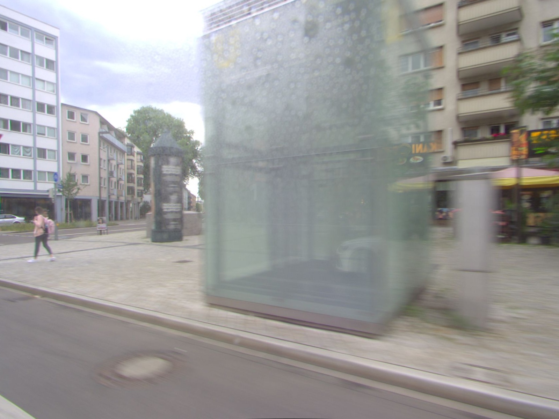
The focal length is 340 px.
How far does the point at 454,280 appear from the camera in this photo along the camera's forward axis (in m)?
7.40

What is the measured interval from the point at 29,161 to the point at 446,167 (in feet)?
156

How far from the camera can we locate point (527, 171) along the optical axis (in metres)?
15.4

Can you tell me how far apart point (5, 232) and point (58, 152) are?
77.1 feet

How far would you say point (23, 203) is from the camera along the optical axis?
169ft

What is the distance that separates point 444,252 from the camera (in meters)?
11.2

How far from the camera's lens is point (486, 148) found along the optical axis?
67.0 feet

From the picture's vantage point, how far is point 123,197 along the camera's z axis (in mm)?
65805

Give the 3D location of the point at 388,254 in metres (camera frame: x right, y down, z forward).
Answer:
(1.28, 0.51, 3.98)

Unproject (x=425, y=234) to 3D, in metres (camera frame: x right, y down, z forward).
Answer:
(6.27, 1.05, 14.57)

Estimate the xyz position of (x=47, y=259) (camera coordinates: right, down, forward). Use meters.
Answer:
(-7.58, 1.59, 11.39)

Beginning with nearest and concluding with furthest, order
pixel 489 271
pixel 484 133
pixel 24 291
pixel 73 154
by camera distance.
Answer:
pixel 489 271 < pixel 24 291 < pixel 484 133 < pixel 73 154

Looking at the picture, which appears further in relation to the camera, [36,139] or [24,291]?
[36,139]

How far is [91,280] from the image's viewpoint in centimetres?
765

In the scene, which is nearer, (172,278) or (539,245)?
(172,278)

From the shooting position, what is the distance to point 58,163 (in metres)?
46.5

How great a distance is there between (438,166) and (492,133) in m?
3.77

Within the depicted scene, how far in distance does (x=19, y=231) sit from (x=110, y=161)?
33012 millimetres

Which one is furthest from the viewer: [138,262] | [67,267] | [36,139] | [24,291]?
[36,139]

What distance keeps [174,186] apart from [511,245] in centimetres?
1460

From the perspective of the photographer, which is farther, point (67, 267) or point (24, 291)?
point (67, 267)

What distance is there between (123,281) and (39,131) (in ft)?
156

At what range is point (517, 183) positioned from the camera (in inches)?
574
